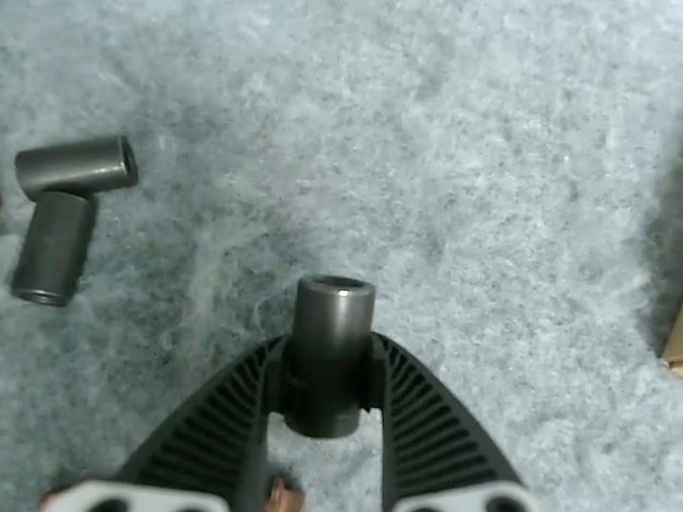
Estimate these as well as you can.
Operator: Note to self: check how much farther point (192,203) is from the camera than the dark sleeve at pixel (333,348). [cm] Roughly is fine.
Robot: About 6 cm.
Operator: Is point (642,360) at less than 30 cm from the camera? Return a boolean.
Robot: True
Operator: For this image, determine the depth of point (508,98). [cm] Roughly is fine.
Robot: About 21 cm.
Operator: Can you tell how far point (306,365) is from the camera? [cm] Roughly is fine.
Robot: About 12 cm.
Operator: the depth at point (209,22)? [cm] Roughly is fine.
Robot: About 20 cm.
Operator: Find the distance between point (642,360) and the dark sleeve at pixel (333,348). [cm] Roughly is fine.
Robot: About 12 cm.
